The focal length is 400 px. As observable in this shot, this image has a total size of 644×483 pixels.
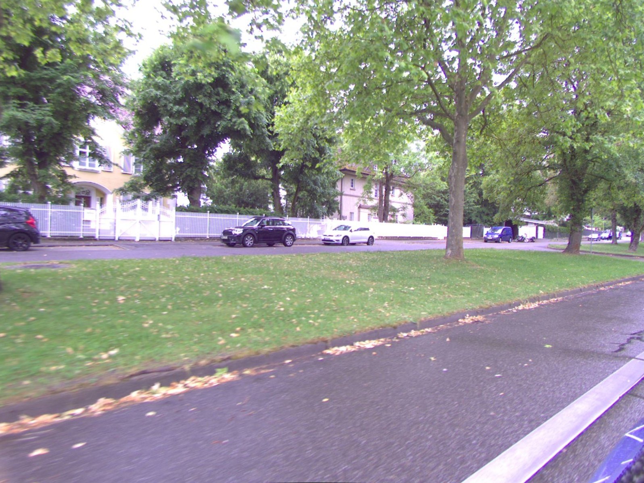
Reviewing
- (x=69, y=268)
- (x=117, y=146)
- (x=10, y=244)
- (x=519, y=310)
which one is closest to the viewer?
(x=69, y=268)

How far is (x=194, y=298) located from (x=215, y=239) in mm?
18010

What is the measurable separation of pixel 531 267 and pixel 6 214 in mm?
18601

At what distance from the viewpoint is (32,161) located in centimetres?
1869

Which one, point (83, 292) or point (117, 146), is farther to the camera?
point (117, 146)

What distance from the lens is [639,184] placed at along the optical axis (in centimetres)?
2012

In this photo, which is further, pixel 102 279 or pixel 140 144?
pixel 140 144

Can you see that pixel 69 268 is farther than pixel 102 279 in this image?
Yes

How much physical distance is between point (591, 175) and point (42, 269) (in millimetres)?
25718

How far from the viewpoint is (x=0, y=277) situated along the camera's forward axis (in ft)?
19.7

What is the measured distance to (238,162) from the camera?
99.7 ft

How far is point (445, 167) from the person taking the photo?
20.6m

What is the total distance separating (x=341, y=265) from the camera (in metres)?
12.1

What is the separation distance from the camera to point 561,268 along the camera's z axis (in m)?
15.5

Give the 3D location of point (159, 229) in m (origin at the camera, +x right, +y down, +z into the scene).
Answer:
(-9.01, -0.65, 22.04)

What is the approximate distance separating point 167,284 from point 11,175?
59.6ft

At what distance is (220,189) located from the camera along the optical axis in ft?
123

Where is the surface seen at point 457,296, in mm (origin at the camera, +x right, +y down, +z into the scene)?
(3082, 1202, 9160)

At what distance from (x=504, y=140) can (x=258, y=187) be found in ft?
82.0

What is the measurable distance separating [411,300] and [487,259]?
9.11 metres

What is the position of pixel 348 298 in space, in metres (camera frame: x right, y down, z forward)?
(0.53, 1.09, 7.88)

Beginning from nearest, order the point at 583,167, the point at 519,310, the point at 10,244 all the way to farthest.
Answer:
the point at 519,310 → the point at 10,244 → the point at 583,167

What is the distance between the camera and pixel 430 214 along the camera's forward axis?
3979 cm
